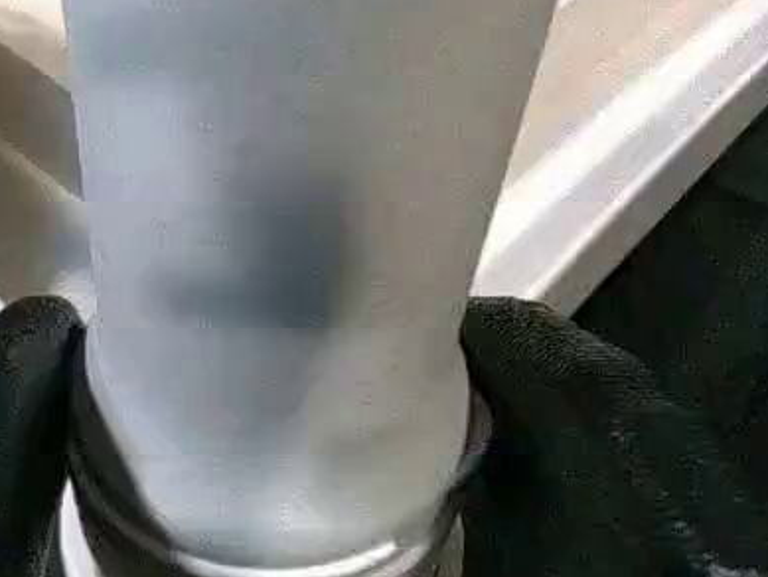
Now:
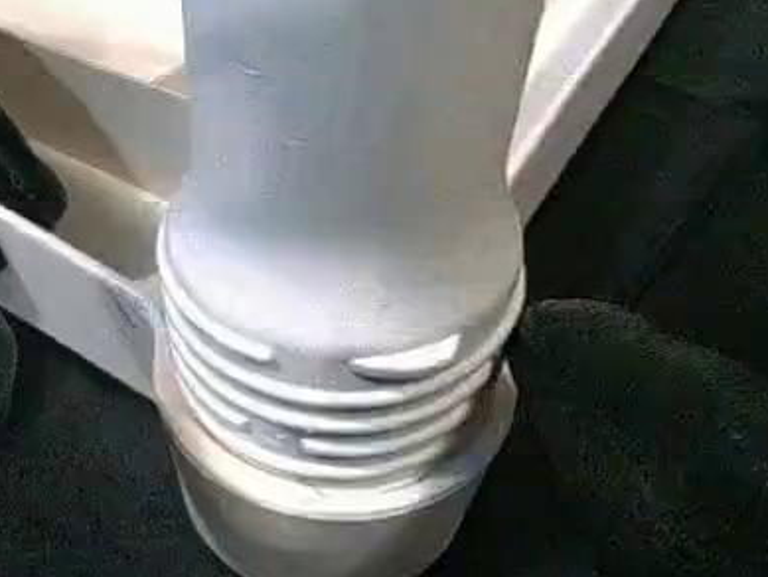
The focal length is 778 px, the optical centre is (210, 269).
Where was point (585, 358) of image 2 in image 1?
on the gripper
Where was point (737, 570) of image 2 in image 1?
on the gripper
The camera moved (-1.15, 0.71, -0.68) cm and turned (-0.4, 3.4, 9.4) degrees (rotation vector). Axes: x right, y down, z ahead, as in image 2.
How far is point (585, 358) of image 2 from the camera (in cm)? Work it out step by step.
Same point in image 1: it moves with the camera, so can't triangulate
Estimated depth ~ 8.5 cm
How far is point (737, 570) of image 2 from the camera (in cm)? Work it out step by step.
Same point in image 1: it moves with the camera, so can't triangulate
Estimated depth ~ 6.4 cm
